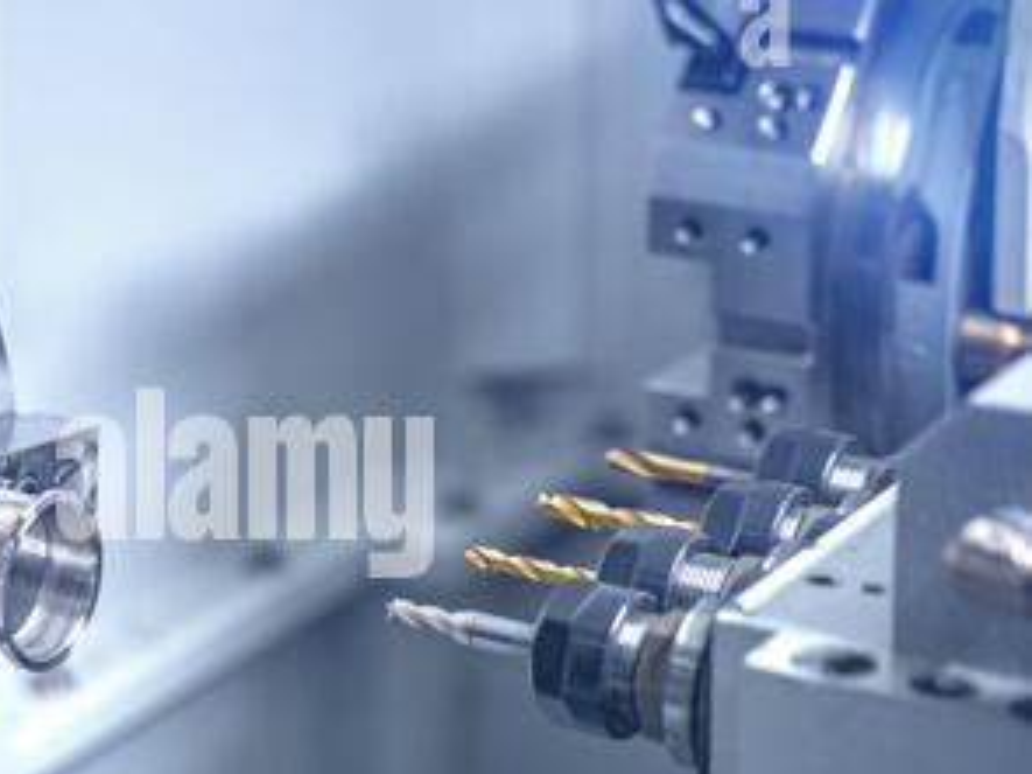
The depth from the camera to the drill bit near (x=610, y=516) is 141 cm.
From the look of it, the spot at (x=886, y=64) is 182 cm from the camera.
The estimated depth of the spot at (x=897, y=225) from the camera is 179 cm.
